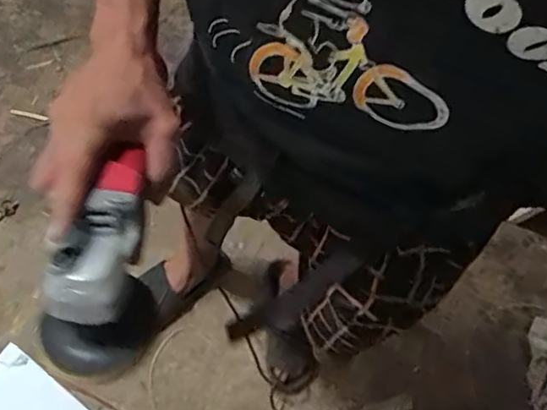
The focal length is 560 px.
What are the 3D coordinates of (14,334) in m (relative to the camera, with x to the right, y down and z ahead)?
(-0.578, 0.286, 1.219)

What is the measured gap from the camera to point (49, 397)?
1.318 ft

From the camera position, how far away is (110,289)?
0.353 meters

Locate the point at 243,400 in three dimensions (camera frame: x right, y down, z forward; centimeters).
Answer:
(-7.5, 41.5, 128.8)

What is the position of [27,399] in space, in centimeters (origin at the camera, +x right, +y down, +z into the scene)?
(-17.7, 13.8, 39.9)

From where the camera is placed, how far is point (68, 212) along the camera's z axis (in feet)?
1.131

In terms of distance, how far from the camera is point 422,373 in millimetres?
1404

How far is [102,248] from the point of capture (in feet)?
1.193

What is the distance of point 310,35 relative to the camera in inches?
12.74

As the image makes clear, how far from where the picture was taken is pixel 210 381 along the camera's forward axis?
4.212ft

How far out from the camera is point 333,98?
348mm

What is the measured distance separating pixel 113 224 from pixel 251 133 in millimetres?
167

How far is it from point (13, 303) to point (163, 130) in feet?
3.375

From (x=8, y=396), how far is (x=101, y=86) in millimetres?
232

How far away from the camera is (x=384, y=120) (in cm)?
34.6

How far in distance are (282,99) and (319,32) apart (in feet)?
0.227
